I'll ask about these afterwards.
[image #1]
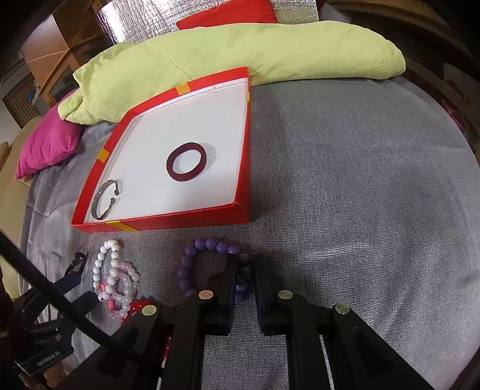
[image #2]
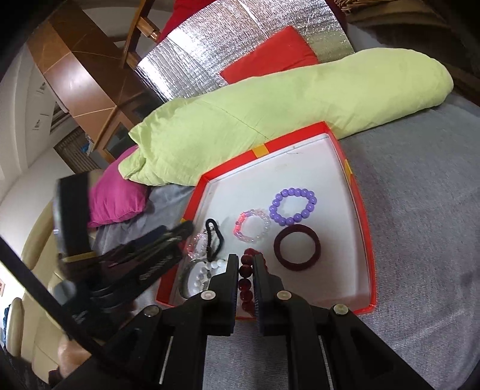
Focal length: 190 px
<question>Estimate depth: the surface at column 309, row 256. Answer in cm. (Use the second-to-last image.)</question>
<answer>11.9 centimeters.</answer>
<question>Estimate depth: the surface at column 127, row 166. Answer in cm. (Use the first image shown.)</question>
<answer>22.6 centimeters.</answer>
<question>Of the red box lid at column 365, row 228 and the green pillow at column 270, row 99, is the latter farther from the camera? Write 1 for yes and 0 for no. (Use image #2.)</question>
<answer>1</answer>
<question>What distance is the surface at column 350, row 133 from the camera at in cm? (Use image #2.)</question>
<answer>23.4 centimeters.</answer>
